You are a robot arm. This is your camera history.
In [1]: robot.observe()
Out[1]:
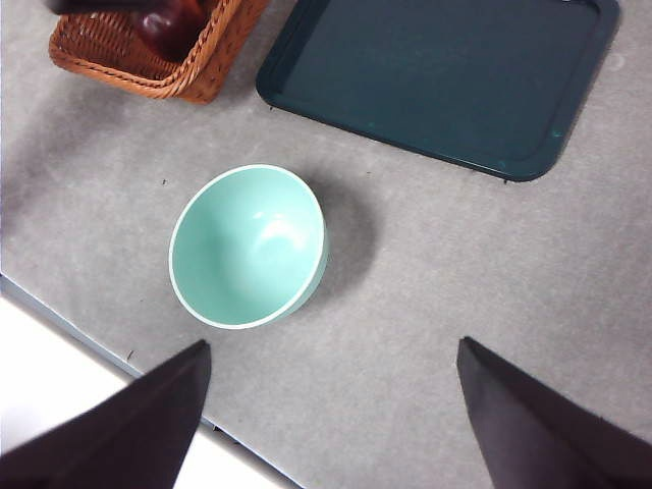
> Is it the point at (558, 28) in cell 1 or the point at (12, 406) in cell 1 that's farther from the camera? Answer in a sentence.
Comparing the point at (558, 28) in cell 1 with the point at (12, 406) in cell 1, the object at greater depth is the point at (12, 406) in cell 1.
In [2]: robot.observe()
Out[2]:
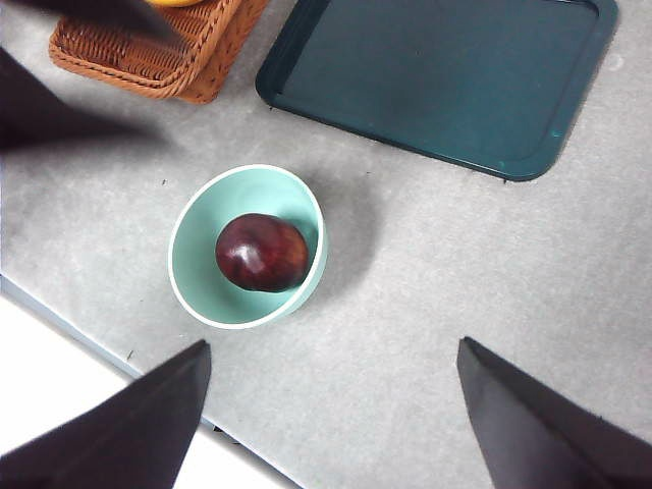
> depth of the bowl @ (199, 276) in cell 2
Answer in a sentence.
Relative to the camera, the bowl @ (199, 276) in cell 2 sits at a depth of 13.7 inches.
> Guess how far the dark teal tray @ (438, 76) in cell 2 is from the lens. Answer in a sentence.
In camera coordinates, the dark teal tray @ (438, 76) in cell 2 has a depth of 14.7 inches.
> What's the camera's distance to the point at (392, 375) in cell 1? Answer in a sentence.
Along the camera's viewing axis, the point at (392, 375) in cell 1 is 12.5 inches out.
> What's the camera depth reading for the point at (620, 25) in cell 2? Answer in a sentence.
Along the camera's viewing axis, the point at (620, 25) in cell 2 is 13.5 inches out.
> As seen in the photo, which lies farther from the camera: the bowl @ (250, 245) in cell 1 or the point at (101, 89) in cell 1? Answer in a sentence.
As for the bowl @ (250, 245) in cell 1 and the point at (101, 89) in cell 1, the farther away is the point at (101, 89) in cell 1.
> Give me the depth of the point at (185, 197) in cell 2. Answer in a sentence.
The point at (185, 197) in cell 2 lies at roughly 16.6 inches from the camera.
